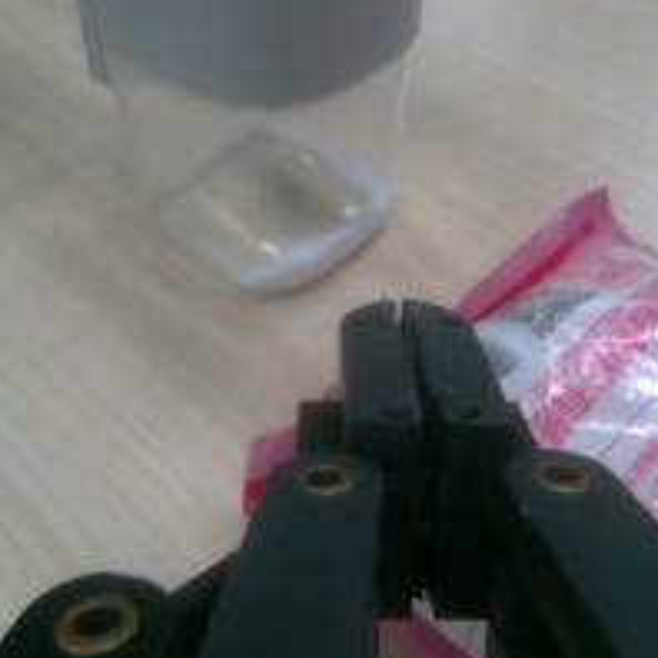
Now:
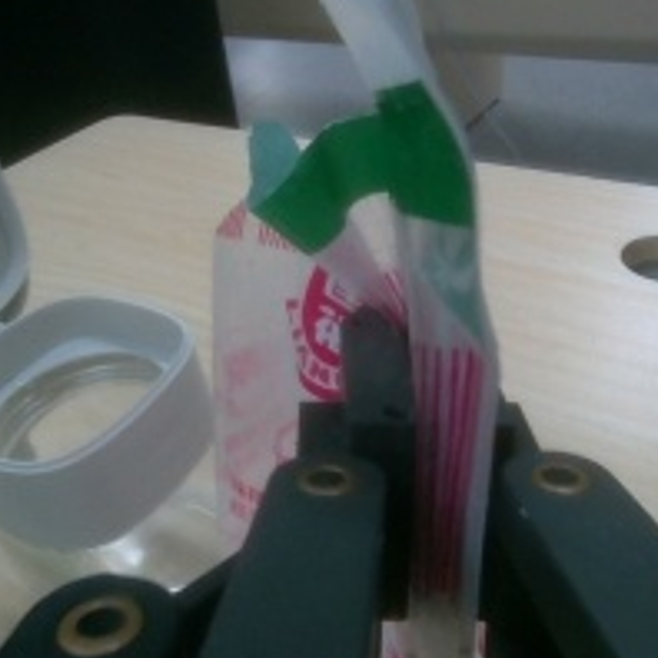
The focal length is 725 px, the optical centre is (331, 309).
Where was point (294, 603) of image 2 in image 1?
on the gripper
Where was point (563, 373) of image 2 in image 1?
out of view
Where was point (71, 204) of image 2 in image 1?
out of view
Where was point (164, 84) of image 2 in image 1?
out of view
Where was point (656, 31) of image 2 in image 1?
out of view
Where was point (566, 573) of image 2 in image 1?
on the gripper
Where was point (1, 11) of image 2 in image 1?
out of view
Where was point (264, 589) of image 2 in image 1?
on the gripper
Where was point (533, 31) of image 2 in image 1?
out of view
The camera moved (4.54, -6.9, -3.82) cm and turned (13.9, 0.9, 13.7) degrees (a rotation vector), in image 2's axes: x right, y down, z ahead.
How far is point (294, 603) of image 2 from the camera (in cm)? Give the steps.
Match in image 1: it moves with the camera, so can't triangulate
Estimated depth ≈ 5.5 cm
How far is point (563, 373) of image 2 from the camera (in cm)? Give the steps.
Match in image 1: out of view, so can't triangulate
Estimated depth ≈ 34.7 cm
